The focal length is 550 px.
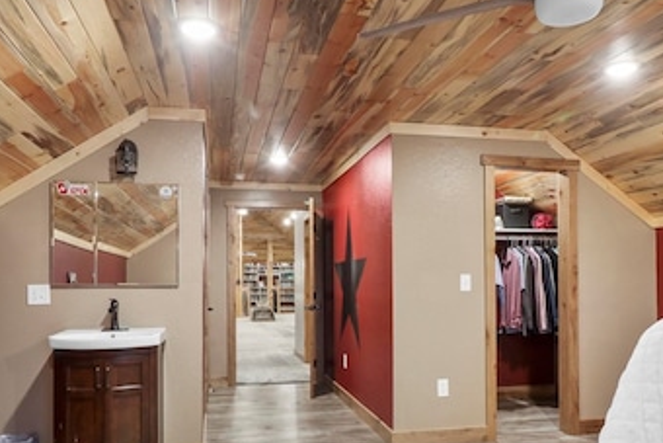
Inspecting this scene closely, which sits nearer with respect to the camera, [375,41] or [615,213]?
[375,41]

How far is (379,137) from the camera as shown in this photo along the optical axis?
437 cm

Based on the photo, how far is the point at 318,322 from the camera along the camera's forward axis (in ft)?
20.3

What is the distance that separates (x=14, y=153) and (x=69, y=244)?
2.20 ft

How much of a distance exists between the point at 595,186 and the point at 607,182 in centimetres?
11

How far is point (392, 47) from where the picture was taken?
2.85 m

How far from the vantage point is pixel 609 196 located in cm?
435

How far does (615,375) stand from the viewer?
13.6 ft

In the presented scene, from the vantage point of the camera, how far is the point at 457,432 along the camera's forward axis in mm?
3855

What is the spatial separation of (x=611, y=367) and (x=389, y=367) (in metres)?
1.84

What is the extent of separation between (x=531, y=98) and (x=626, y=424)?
2465 millimetres

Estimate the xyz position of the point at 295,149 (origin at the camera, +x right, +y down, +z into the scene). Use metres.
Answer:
(-0.30, -0.60, 4.93)

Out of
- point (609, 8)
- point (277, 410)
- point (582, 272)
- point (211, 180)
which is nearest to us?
point (609, 8)

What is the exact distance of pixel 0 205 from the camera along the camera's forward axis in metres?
3.61

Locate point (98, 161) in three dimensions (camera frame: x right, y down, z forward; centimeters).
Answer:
(-151, -37, 378)

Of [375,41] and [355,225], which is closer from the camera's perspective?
[375,41]

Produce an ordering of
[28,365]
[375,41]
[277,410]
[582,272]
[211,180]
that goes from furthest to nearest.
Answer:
1. [211,180]
2. [277,410]
3. [582,272]
4. [28,365]
5. [375,41]

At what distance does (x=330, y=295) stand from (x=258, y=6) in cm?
426

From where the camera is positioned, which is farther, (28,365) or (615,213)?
(615,213)

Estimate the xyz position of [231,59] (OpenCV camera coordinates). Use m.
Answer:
(-0.51, -0.82, 3.02)

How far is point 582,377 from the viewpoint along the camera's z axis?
410cm

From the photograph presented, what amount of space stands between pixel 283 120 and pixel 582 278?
2.61 metres

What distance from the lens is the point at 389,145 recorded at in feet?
13.6
